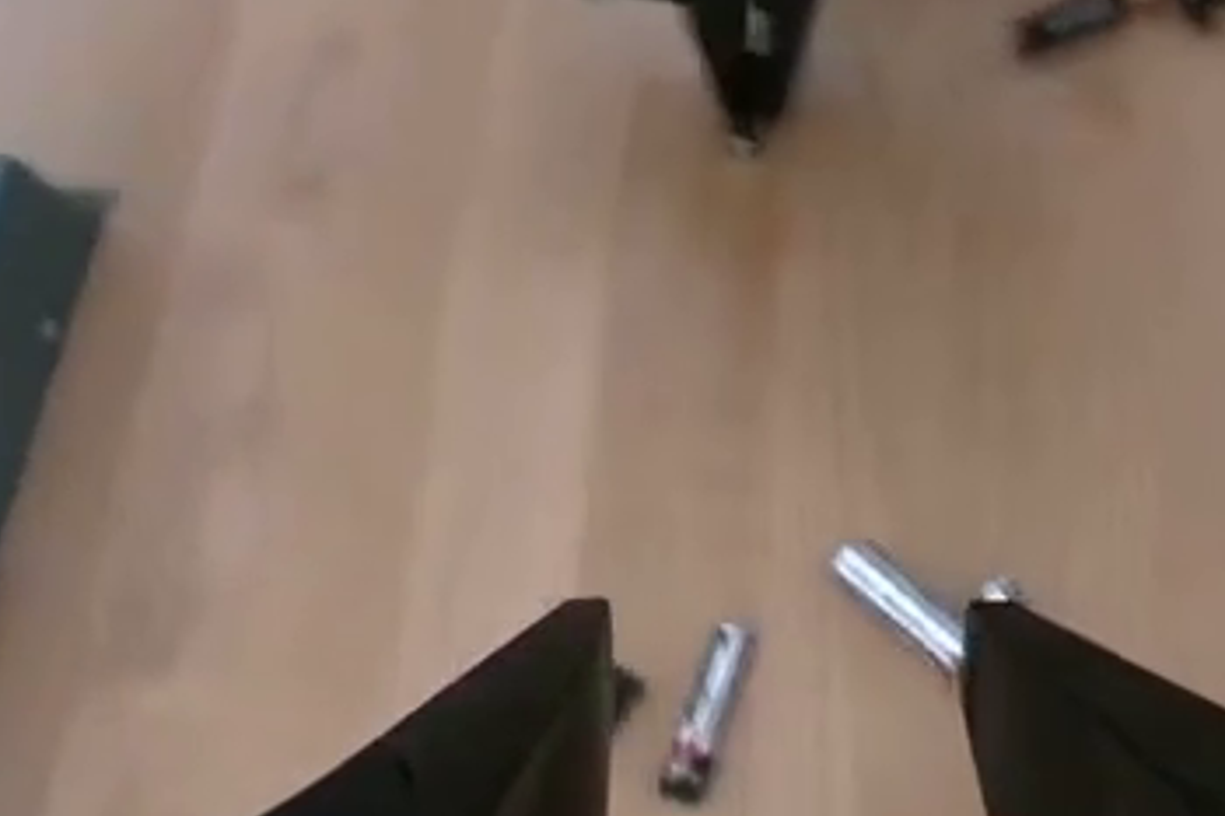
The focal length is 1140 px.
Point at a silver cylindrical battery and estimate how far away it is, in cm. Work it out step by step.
Pixel: (694, 751)
Opposite edges: (679, 799), (738, 623)
Apparent span = √((738 − 679)² + (799 − 623)²) = 186 px
Real span ≈ 4.2 cm
Depth = focal length × real span ÷ apparent span = 1140 × 4.2 ÷ 186 = 25.7 cm
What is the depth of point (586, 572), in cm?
28.7
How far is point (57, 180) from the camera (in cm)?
36.3
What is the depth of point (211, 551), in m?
0.308
